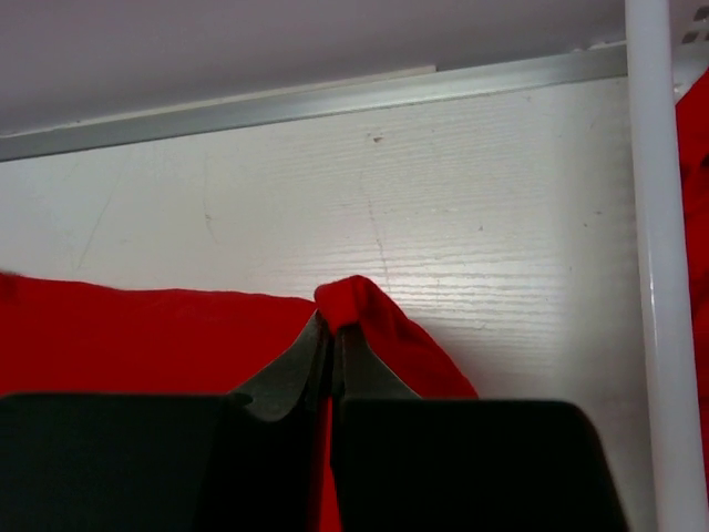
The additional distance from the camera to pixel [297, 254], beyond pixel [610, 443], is 64mm.
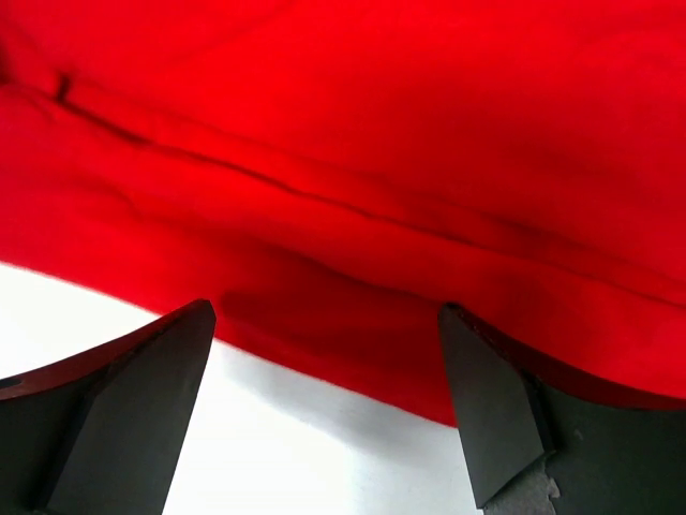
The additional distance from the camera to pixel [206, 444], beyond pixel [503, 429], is 120mm.
